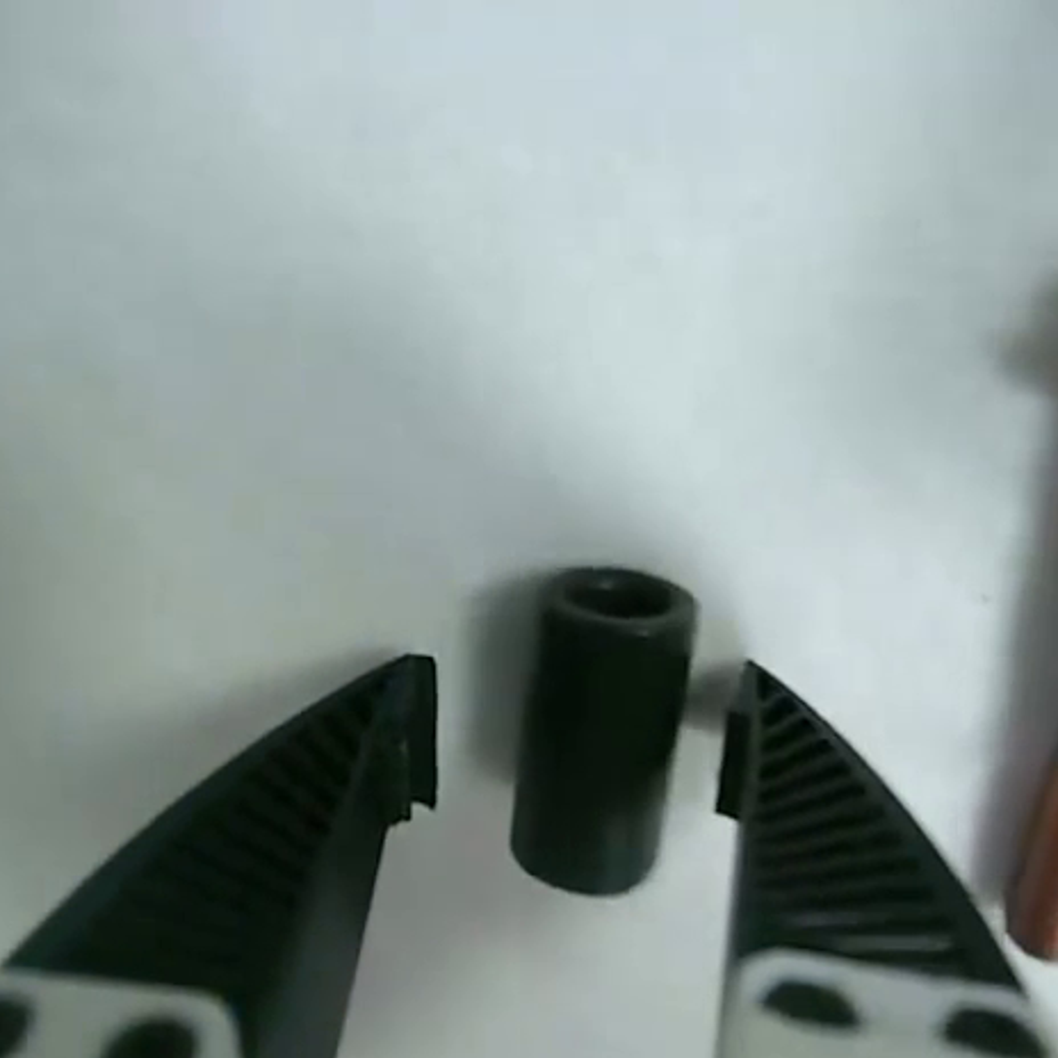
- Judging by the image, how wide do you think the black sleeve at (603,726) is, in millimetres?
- It measures about 18 mm.
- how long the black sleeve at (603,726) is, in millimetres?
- Somewhere around 40 mm.
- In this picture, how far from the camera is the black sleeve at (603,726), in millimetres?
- Close to 120 mm.
